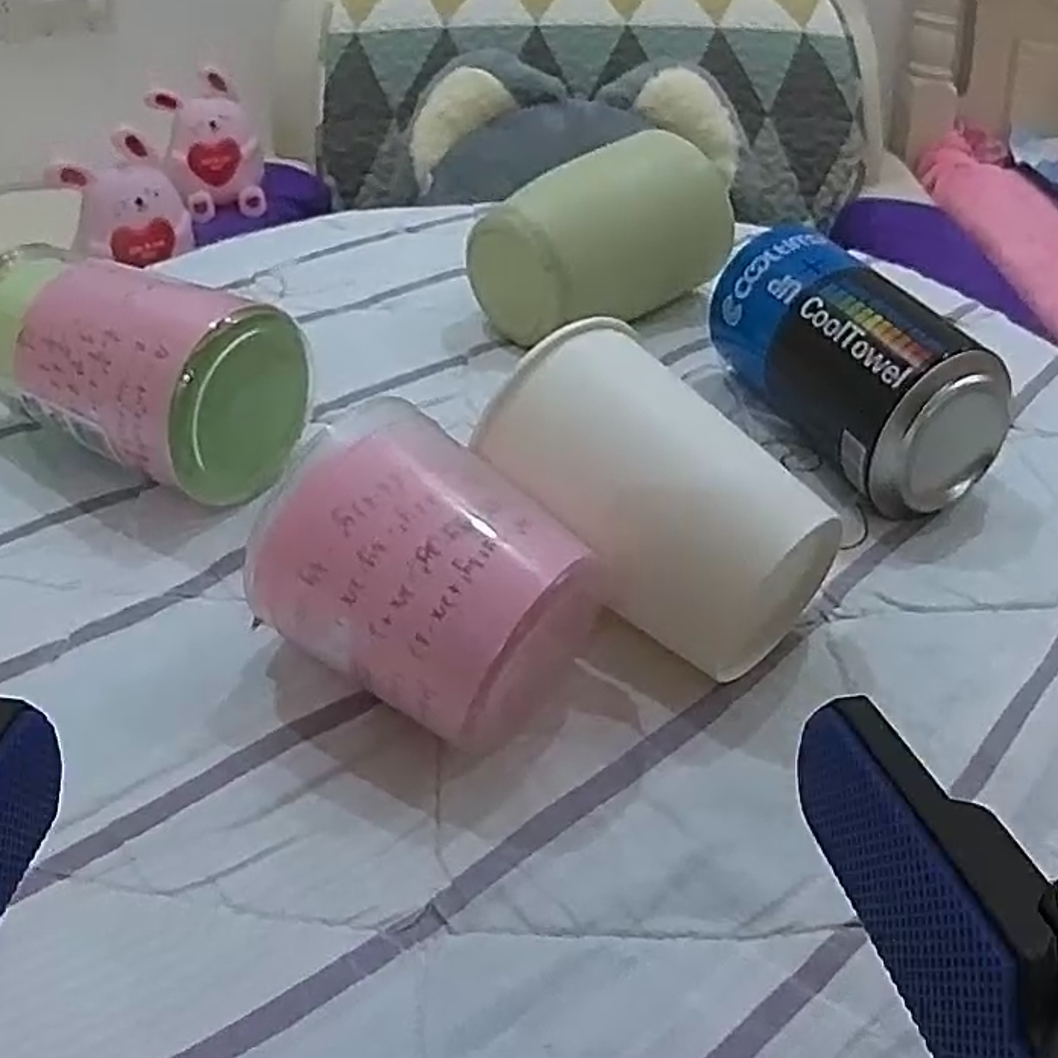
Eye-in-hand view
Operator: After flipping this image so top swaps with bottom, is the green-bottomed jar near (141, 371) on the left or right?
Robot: Left
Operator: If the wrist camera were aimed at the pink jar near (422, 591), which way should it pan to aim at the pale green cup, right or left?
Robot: Right
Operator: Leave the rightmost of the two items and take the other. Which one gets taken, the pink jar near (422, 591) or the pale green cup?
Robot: The pink jar
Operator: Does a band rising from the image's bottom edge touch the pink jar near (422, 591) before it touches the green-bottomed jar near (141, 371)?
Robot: Yes
